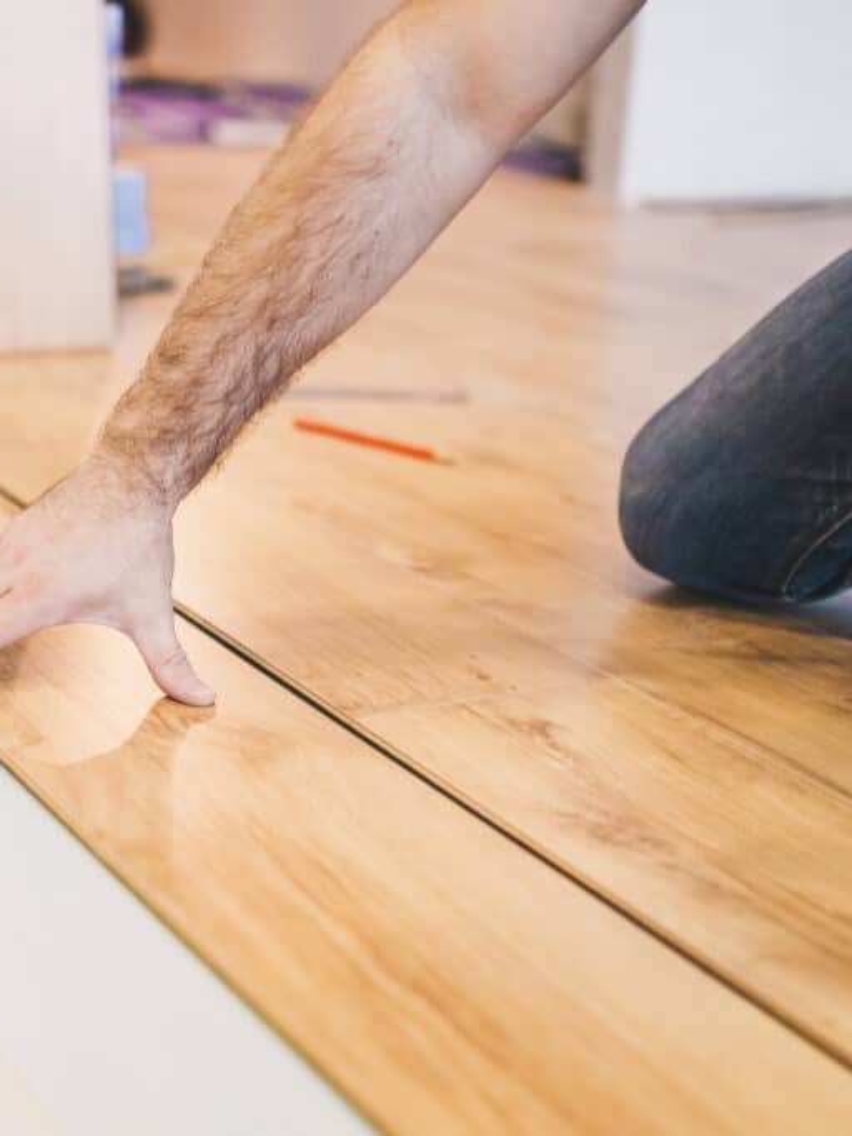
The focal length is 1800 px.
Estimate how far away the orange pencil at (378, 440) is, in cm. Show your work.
Edges: (294, 421), (446, 459)
Real span across the view ≈ 18.0 cm
Span in the image = √((446 − 294)² + (459 − 421)²) = 157 px
Depth = focal length × real span / span in the image = 1800 × 18.0 / 157 = 206.4 cm
